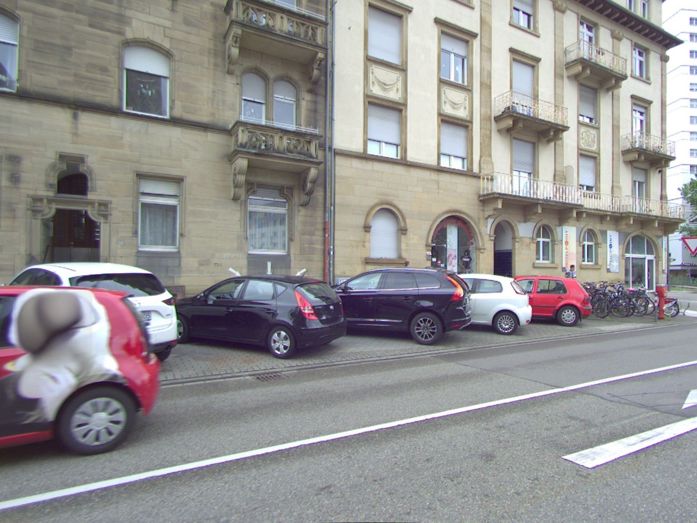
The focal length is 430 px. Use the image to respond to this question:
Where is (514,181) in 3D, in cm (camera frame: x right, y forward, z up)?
(720, 1825, 336)

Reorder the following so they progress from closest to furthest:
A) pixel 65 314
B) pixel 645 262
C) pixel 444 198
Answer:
1. pixel 65 314
2. pixel 444 198
3. pixel 645 262

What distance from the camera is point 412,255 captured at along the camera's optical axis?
55.3ft

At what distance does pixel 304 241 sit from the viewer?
14.8m

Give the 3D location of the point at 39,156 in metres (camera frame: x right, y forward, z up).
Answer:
(-7.89, 11.51, 2.60)

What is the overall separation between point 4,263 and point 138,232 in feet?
10.2

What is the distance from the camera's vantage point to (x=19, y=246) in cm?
1133

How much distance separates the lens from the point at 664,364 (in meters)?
7.15

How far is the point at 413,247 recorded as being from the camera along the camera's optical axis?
1689cm

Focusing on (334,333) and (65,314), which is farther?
(334,333)

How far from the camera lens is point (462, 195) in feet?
59.6

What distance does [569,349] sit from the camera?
28.5 ft

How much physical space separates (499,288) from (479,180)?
8.77m

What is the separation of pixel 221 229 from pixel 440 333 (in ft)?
24.2

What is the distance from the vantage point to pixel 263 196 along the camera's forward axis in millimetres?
14589

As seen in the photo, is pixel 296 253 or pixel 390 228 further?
pixel 390 228

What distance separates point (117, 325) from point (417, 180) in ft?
47.0

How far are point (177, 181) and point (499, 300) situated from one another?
9868 mm

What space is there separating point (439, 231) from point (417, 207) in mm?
5162

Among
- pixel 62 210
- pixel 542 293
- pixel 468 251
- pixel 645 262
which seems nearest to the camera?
pixel 542 293

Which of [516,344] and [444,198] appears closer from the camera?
[516,344]

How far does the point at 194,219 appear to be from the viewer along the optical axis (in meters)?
13.2

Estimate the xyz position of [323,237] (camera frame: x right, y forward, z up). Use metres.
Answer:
(-0.85, 14.99, 0.79)
